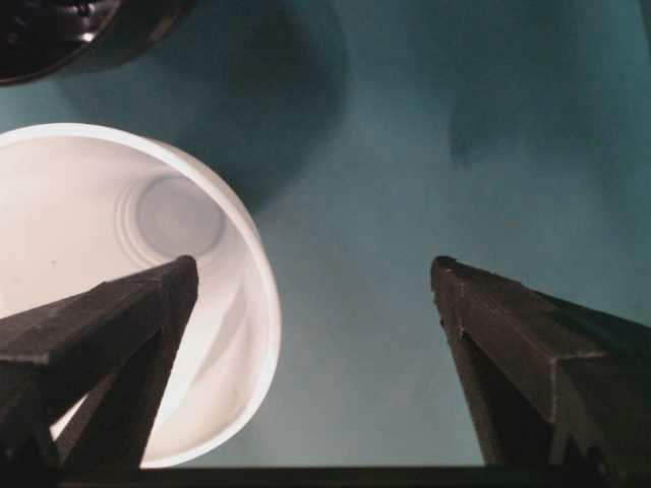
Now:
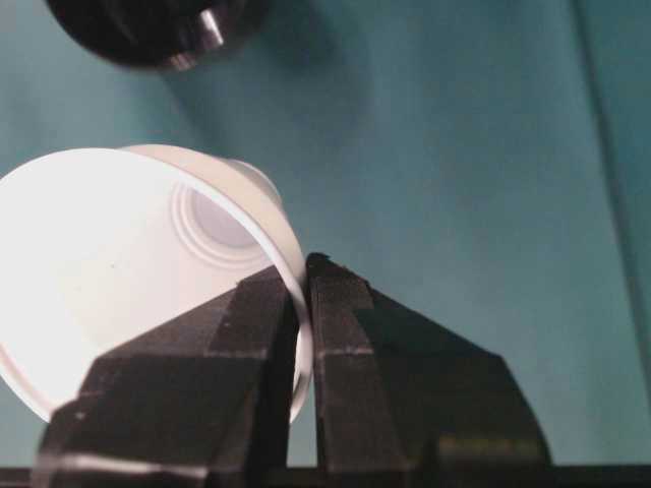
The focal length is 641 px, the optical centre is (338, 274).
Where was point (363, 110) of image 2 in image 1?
[338, 110]
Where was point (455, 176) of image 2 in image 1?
[470, 202]
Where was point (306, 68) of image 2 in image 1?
[254, 50]
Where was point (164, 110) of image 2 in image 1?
[51, 113]
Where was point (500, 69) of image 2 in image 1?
[538, 49]
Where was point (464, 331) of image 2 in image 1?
hidden
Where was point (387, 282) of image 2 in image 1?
[375, 344]
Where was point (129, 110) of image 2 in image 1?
[0, 114]
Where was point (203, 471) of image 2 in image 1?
on the gripper
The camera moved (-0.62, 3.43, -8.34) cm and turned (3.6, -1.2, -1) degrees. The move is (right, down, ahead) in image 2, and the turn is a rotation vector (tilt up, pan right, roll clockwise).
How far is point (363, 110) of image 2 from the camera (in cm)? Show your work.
Match in image 1: (338, 110)
Lens distortion: small
Corrected for the turn = (338, 110) rotated by (-3.6, 1.2, 1) degrees = (354, 152)
Shift in y = 152 - 110 = 42 px
Pixels from centre = 152 - 274 = -122 px
Depth = (focal length · move down - pixels from centre · move ahead) / shift = (641 · 3.43 - (-122) · (-8.34)) / 42 = (2198.63 - 1017.48) / 42 = 1181.15 / 42 = 28.1 cm
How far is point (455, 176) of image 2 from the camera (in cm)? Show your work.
Match in image 1: (470, 202)
Lens distortion: small
Corrected for the turn = (470, 202) rotated by (-3.6, 1.2, 1) degrees = (484, 245)
Shift in y = 245 - 176 = 69 px
Pixels from centre = 245 - 274 = -29 px
Depth = (focal length · move down - pixels from centre · move ahead) / shift = (641 · 3.43 - (-29) · (-8.34)) / 69 = (2198.63 - 241.86) / 69 = 1956.77 / 69 = 28.4 cm
